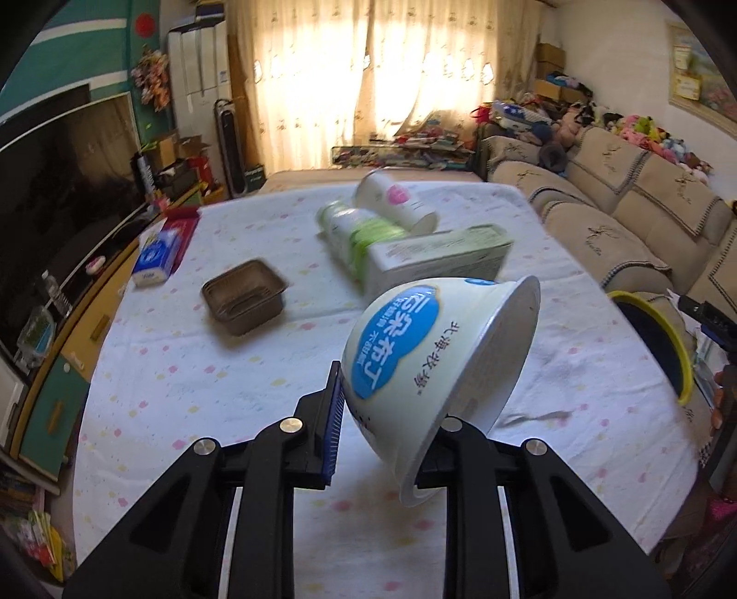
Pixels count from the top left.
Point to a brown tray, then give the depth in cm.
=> 244,297, 25.1 centimetres
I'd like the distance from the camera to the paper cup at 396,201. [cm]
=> About 27.9 centimetres.
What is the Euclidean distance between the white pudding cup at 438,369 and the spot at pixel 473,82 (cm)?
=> About 295.3 centimetres.
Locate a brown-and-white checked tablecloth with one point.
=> Brown-and-white checked tablecloth not visible.
